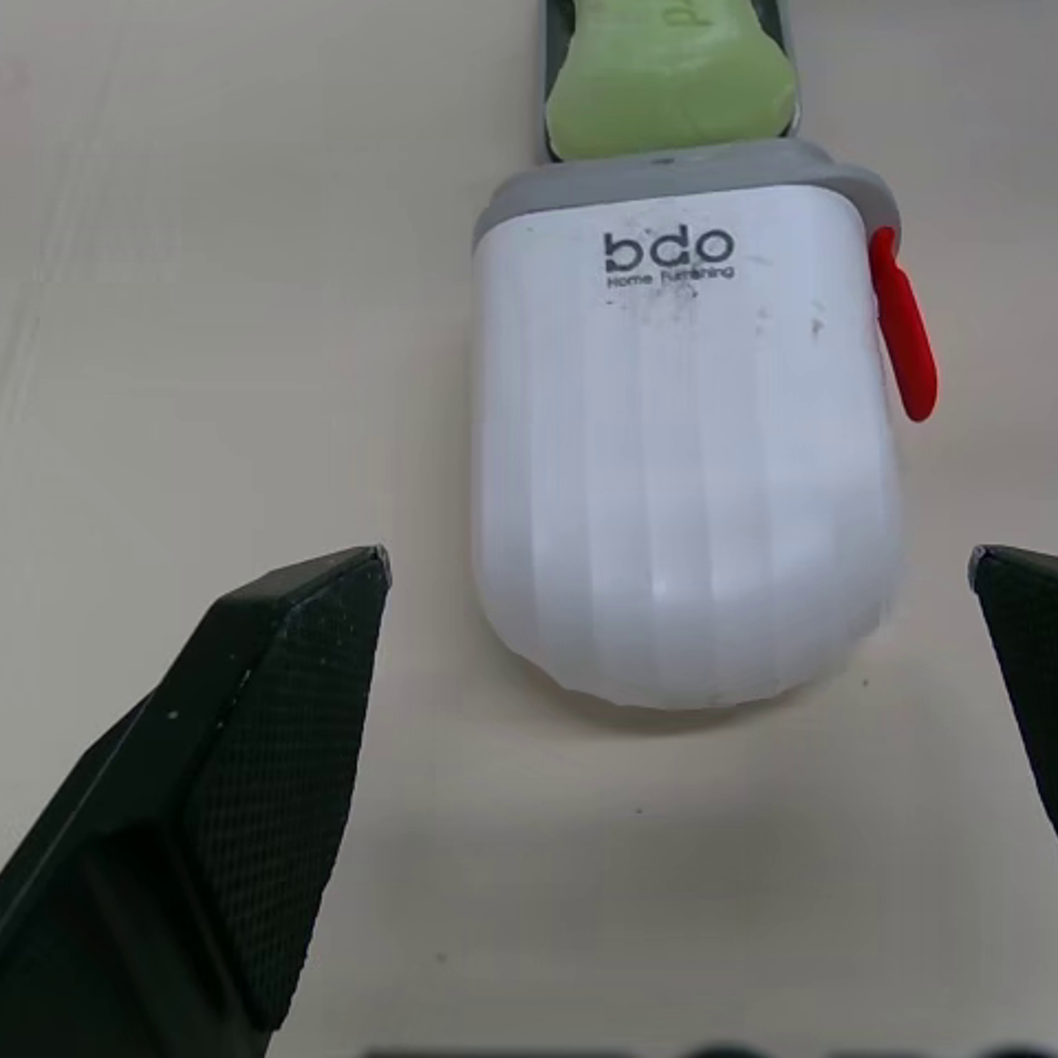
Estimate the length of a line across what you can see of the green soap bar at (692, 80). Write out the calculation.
Physical size ≈ 4.6 cm
Edge pixels: (558, 80), (794, 80)
Apparent size = 794 - 558 = 236 px
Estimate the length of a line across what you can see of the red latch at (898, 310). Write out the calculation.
Physical size ≈ 3.1 cm
Edge pixels: (877, 234), (928, 415)
Apparent size = √((928 - 877)² + (415 - 234)²) = 188 px
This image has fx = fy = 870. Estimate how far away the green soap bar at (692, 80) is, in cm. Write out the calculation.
Distance = focal length · physical size / apparent size = 870 · 4.6 / 236 = 17.0 cm
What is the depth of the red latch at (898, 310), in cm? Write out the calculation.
Distance = focal length · physical size / apparent size = 870 · 3.1 / 188 = 14.3 cm
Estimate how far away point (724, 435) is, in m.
0.118
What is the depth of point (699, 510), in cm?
11.5
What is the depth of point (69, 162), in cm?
21.0
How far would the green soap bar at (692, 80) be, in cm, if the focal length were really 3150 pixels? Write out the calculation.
Distance = focal length · physical size / apparent size = 3150 · 4.6 / 236 = 61.4 cm
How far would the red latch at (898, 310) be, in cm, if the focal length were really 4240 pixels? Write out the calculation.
Distance = focal length · physical size / apparent size = 4240 · 3.1 / 188 = 69.9 cm
